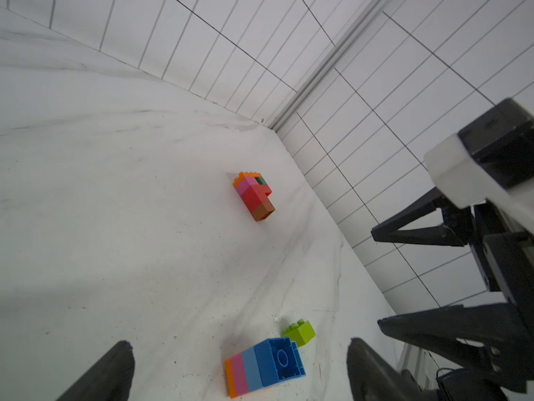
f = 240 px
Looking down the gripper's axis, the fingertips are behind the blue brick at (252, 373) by 70 mm.
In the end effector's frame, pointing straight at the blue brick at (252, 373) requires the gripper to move down.
